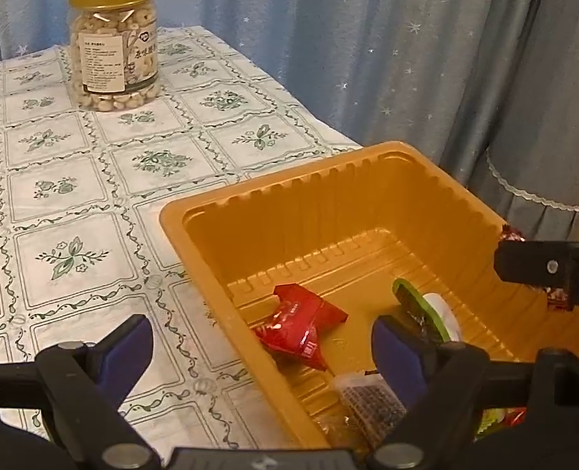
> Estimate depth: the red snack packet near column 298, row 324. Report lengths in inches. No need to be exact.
11 in
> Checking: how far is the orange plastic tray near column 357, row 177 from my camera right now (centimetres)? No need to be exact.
35 cm
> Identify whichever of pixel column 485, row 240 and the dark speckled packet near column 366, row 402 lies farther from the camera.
Pixel column 485, row 240
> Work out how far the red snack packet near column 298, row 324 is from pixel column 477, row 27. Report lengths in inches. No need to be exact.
44 in
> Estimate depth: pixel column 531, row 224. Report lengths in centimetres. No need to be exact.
125 cm
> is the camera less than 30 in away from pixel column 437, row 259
Yes
